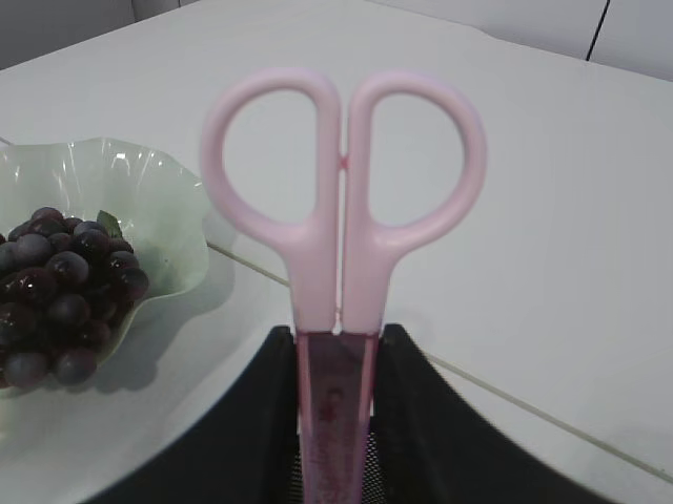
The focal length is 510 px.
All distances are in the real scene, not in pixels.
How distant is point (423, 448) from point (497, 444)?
0.011 m

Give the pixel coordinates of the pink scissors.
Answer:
[343, 226]

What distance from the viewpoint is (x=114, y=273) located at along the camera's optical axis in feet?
0.927

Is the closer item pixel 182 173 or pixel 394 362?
pixel 394 362

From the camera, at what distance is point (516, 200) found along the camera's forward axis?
1.520ft

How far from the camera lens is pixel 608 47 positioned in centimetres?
71.5

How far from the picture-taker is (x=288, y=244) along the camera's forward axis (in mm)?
101

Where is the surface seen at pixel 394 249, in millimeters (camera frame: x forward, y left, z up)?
(101, -11, -3)

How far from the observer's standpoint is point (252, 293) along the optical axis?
36.9 centimetres

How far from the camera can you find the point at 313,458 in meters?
0.122

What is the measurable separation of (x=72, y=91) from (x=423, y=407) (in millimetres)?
631

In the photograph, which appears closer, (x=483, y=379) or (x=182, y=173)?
(x=483, y=379)

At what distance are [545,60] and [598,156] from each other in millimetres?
240

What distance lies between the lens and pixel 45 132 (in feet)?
1.721

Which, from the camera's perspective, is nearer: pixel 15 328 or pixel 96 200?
pixel 15 328

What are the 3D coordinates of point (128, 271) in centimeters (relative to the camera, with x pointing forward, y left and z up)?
(28.1, 11.4, -2.2)

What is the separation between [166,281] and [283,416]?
290 mm

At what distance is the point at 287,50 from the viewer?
70.3 centimetres
